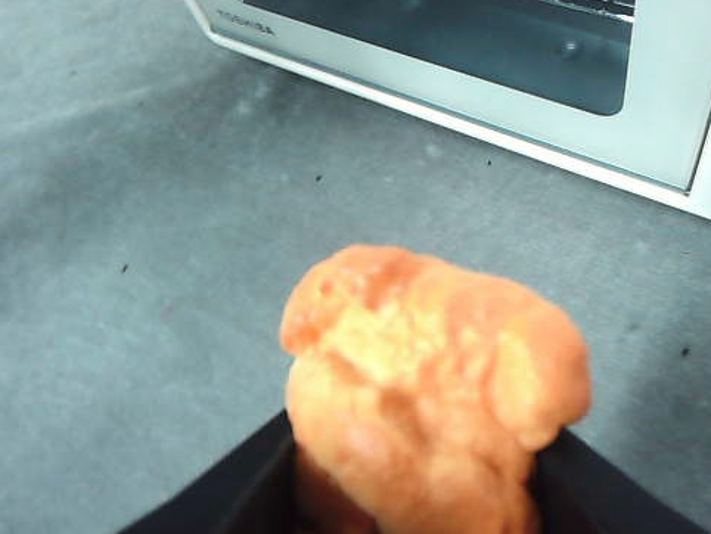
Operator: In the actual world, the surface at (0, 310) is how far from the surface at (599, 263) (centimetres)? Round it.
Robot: 34
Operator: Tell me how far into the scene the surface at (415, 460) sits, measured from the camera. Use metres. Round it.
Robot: 0.09
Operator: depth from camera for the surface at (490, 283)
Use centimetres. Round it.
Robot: 11
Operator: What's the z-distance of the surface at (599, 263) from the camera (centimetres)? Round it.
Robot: 32
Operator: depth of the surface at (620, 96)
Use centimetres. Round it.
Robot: 26
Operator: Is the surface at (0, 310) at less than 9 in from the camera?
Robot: No
